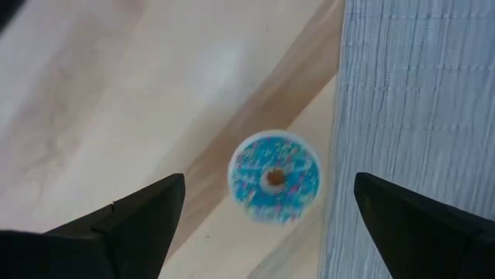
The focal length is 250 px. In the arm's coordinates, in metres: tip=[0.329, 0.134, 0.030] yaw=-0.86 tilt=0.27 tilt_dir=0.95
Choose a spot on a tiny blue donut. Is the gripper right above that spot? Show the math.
Tiny blue donut: pixel (274, 176)
Spot straight below the gripper: (271, 174)
Error right in the picture ≈ 0.001 m
Error up in the picture ≈ 0.000 m
Picture right, in the arm's axes = (cos(yaw), sin(yaw)) = (cos(-0.86), sin(-0.86)) = (0.652, -0.758)
Picture up, in the arm's axes = (-sin(yaw), cos(yaw)) = (0.758, 0.652)
Move = error right × picture right + error up × picture up = 0.001 × (0.652, -0.758) + 0.000 × (0.758, 0.652) = (0.001, -0.001) m
Goal = tip + move = (0.329, 0.134) + (0.001, -0.001) = (0.330, 0.133) m
Distance to move = √(0.001² + (-0.001)²) = 0.001 m
Lined up (within 0.02 m)? 0.001 < 0.02, so yes
